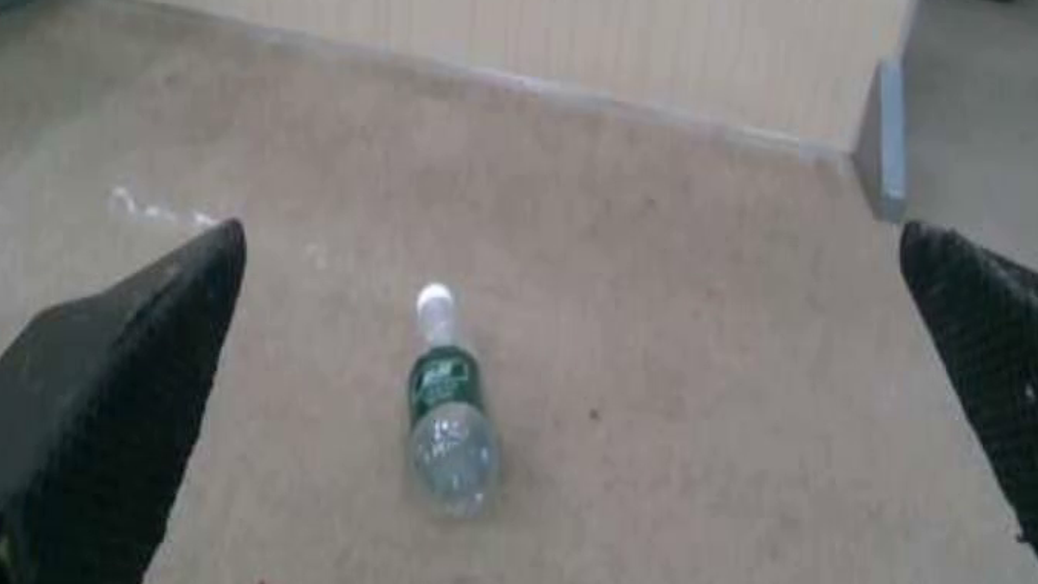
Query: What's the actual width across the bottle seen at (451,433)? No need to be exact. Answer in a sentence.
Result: The real-world width of the bottle seen at (451,433) is close to 48mm.
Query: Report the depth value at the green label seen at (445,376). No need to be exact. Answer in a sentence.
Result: Along the camera's viewing axis, the green label seen at (445,376) is 514mm out.
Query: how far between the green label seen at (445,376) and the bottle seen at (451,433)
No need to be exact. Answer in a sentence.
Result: The Euclidean distance from the green label seen at (445,376) to the bottle seen at (451,433) measures 34mm.
